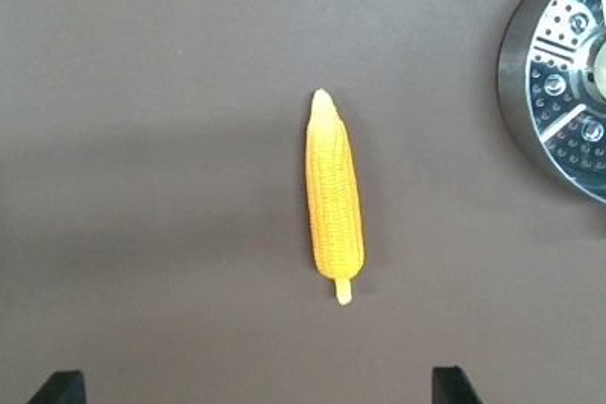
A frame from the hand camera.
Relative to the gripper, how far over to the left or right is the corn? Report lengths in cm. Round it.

right 4 centimetres

